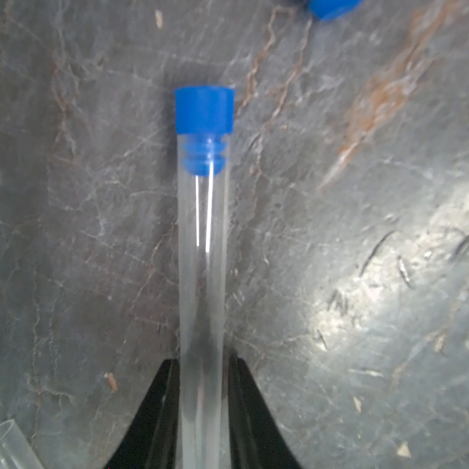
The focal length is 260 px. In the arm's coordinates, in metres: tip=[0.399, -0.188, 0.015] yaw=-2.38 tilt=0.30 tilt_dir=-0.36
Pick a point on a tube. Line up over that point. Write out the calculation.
Tube: pixel (2, 450)
Going straight down, the gripper lands at: (201, 375)
Error right in the picture ≈ -0.093 m
Error up in the picture ≈ -0.048 m
Picture right, in the arm's axes = (cos(yaw), sin(yaw)) = (cos(-2.38), sin(-2.38)) = (-0.724, -0.690)
Picture up, in the arm's axes = (-sin(yaw), cos(yaw)) = (0.690, -0.724)
Move = error right · picture right + error up · picture up = -0.093 · (-0.724, -0.690) + (-0.048) · (0.690, -0.724) = (0.034, 0.099) m
New position = tip + move = (0.399, -0.188) + (0.034, 0.099) = (0.433, -0.089) m
Length of the move = √(0.034² + 0.099²) = 0.105 m
Lined up already (within 0.02 m)? 0.105 ≥ 0.02, so no
